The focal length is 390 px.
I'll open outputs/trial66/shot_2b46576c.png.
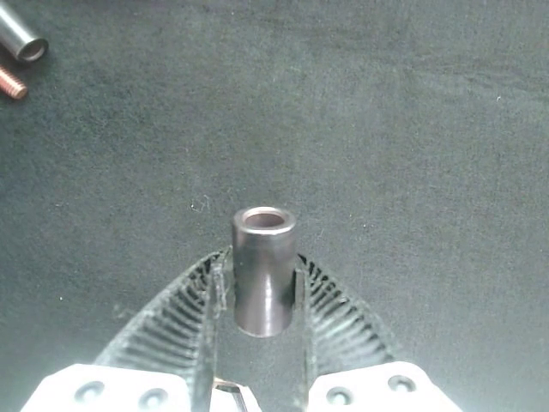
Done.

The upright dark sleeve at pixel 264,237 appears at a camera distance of 108 millimetres.
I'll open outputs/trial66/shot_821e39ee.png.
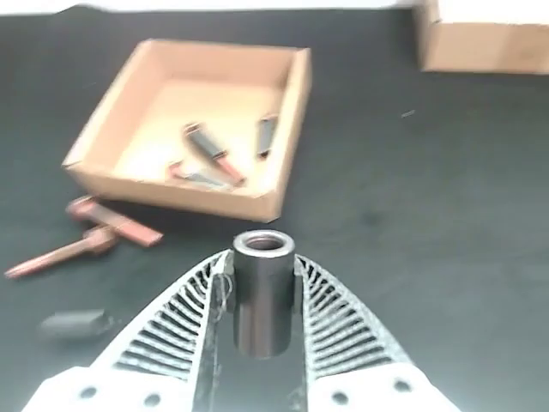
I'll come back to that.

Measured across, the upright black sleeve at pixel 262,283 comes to 19 millimetres.
